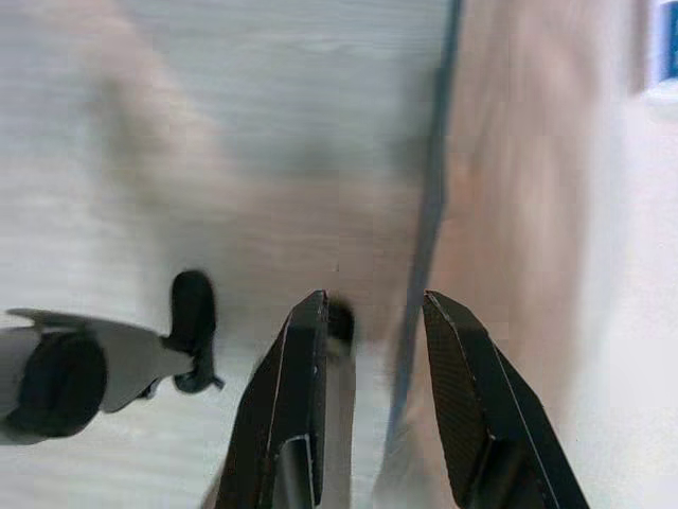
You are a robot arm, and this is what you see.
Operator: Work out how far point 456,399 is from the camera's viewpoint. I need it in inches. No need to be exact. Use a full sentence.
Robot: Along the camera's viewing axis, point 456,399 is 3in out.
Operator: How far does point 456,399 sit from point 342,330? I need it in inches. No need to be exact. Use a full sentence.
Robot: The direct distance between point 342,330 and point 456,399 works out to 24in.
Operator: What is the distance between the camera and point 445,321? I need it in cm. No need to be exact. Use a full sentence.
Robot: In camera coordinates, point 445,321 has a depth of 9cm.
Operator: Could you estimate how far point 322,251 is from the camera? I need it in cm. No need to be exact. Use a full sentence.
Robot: In camera coordinates, point 322,251 has a depth of 67cm.
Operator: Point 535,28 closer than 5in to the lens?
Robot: no
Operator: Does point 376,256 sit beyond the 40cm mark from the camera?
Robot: yes
